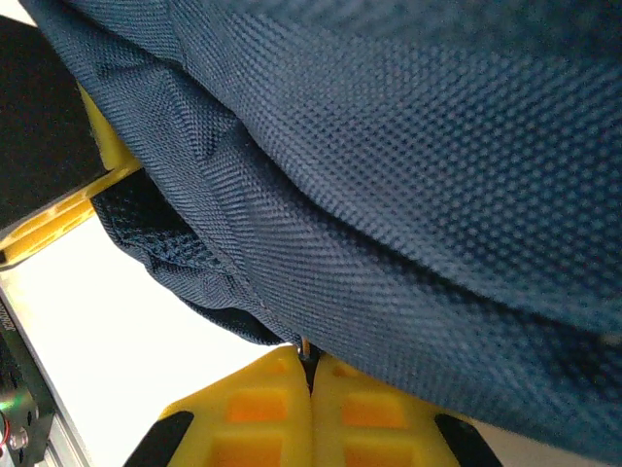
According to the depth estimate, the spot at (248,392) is 7.1cm from the camera.
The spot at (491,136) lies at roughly 5.1cm from the camera.
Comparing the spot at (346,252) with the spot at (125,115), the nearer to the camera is the spot at (346,252).
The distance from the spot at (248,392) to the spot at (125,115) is 6.9cm.
